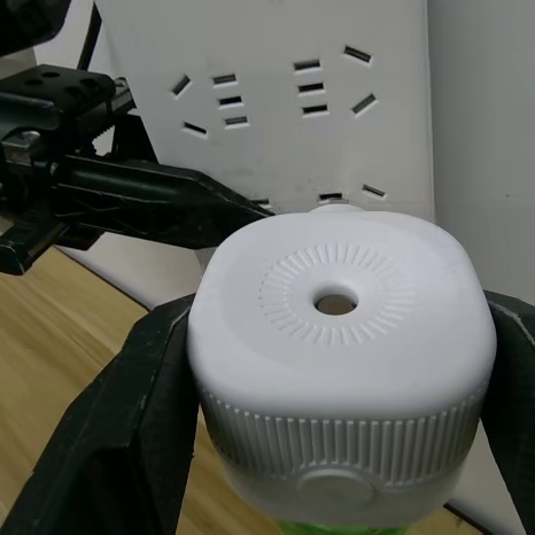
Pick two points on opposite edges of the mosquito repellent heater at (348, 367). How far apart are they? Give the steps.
Physical size ~ 5.0 cm
Opposite edges: (188, 357), (489, 377)
Size in the image = sqrt((489 - 188)**2 + (377 - 357)**2) = 302 px
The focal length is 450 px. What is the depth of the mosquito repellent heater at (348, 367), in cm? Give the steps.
Depth = focal length * physical size / size in the image = 450 * 5.0 / 302 = 7.5 cm
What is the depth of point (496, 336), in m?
0.079
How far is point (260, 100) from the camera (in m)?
0.130
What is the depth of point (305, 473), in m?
0.075
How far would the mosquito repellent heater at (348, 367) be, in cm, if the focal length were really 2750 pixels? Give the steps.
Depth = focal length * physical size / size in the image = 2750 * 5.0 / 302 = 45.5 cm
